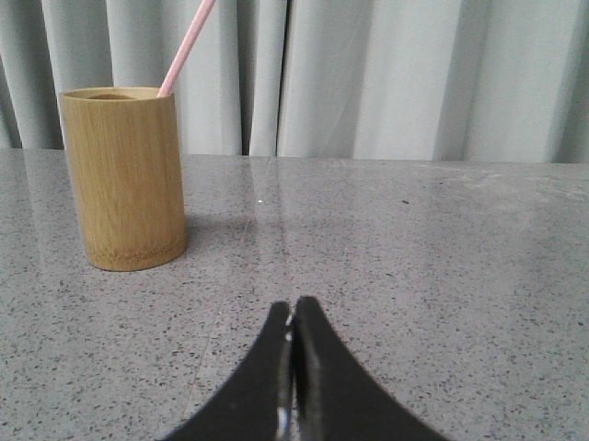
Q: distance between the surface at (x=405, y=339) and the surface at (x=119, y=322)? Tell me briefly.
Answer: roughly 7.0 in
Could you figure out which of the surface at (x=28, y=421) and the surface at (x=81, y=261) is farther away? Tell me briefly.
Answer: I think the surface at (x=81, y=261).
which is nearer, the surface at (x=119, y=322) or the surface at (x=443, y=423)
Tell me briefly.
Answer: the surface at (x=443, y=423)
Depth comparison between the surface at (x=228, y=302) and the surface at (x=542, y=35): which is farther? Tell me briefly.
Answer: The surface at (x=542, y=35) is the farther one.
Estimate the distance that separates the surface at (x=28, y=421) and the surface at (x=542, y=35). Tell me briefly.
Answer: approx 27.9 in
Estimate the true distance between the surface at (x=228, y=302) and the surface at (x=443, y=423). Tell me briefly.
Answer: Roughly 6.0 in.
Is the surface at (x=405, y=339) out past 20 in from the camera?
Answer: no
